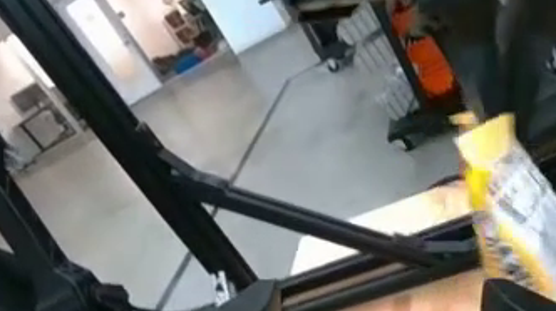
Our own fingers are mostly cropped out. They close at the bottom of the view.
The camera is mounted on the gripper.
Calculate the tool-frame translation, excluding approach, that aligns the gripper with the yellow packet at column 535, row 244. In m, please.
0.070 meters right / 0.032 meters down
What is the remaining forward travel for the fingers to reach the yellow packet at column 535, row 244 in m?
About 0.096 meters
